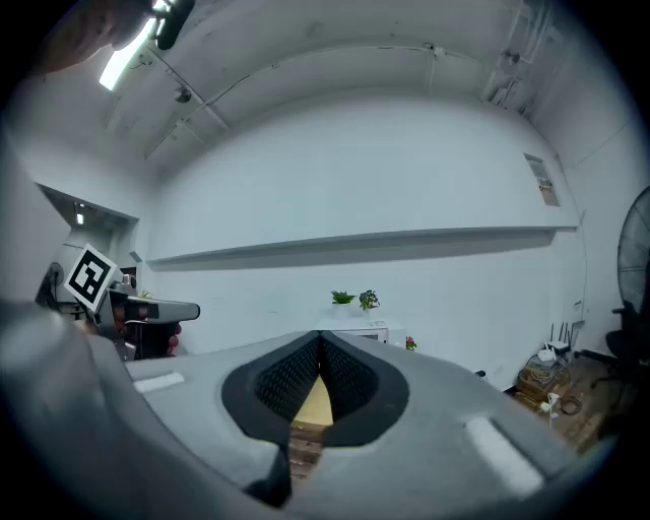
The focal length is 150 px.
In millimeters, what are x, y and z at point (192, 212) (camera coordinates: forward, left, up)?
(1356, 1465, 505)

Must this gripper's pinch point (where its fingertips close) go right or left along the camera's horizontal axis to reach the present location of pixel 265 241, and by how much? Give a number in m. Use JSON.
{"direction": "left", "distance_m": 0.413}

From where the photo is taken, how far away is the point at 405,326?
901 millimetres

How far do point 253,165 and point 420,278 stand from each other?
1.65 metres

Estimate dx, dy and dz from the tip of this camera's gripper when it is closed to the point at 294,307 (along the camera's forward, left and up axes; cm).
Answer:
(99.5, 22.1, -31.2)

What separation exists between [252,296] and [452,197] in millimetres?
1641

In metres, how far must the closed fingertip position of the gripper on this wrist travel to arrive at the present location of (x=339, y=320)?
0.80

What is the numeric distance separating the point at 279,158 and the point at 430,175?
114.9 cm

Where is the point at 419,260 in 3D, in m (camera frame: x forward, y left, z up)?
(0.930, -0.637, -0.015)

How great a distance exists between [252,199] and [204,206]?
673 mm

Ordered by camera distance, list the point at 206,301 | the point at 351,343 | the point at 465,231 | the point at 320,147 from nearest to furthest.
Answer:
the point at 351,343
the point at 465,231
the point at 320,147
the point at 206,301

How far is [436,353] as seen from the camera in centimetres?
82.2

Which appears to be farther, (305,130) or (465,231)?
(305,130)

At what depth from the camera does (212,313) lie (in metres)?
1.30

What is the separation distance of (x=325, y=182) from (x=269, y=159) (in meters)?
0.61

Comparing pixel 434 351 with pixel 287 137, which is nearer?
pixel 434 351

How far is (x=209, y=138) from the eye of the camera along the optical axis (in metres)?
1.56

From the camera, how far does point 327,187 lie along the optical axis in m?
0.98

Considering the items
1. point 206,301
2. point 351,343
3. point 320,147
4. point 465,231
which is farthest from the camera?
point 206,301

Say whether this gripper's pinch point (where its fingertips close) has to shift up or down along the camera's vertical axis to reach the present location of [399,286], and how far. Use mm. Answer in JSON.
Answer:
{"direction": "down", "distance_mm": 136}

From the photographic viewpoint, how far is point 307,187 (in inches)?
40.25

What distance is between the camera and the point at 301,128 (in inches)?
44.41

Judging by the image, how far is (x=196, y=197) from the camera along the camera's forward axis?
1.38 metres

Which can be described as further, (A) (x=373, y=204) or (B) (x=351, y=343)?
(A) (x=373, y=204)

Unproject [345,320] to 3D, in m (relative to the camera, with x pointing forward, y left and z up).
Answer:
(0.828, -0.120, -0.352)

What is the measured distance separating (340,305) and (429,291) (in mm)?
608

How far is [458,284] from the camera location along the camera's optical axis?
844mm
